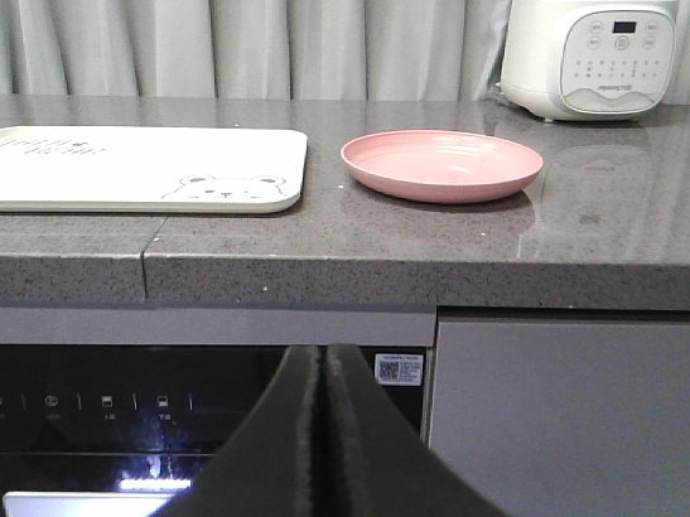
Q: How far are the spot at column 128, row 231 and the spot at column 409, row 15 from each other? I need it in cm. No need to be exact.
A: 69
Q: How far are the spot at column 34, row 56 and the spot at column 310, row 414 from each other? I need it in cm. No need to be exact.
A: 110
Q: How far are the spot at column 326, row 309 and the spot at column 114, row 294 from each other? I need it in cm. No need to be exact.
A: 16
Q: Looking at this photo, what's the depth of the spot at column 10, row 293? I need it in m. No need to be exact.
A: 0.47
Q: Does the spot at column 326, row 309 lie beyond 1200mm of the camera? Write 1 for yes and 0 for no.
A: 0
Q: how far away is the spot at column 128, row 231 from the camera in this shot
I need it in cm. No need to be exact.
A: 50
